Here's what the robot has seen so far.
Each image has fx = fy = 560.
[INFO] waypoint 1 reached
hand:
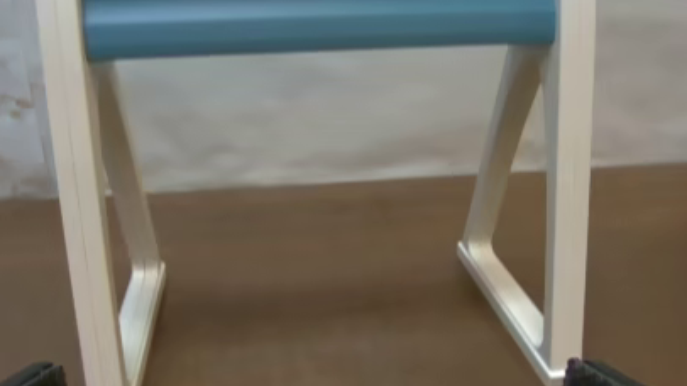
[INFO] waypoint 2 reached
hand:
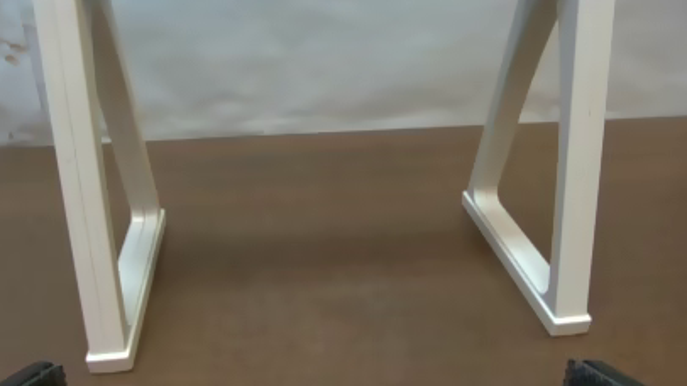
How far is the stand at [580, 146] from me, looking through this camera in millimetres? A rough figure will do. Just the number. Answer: 327
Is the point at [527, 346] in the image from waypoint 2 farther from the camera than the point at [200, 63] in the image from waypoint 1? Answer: No.
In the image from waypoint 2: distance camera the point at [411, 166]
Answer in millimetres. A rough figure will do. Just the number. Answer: 574
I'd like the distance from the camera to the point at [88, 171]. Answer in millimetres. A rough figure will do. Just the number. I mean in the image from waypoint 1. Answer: 294
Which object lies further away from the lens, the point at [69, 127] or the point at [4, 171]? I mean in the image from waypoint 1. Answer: point at [4, 171]
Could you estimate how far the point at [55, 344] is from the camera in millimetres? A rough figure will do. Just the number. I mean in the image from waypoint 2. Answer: 345
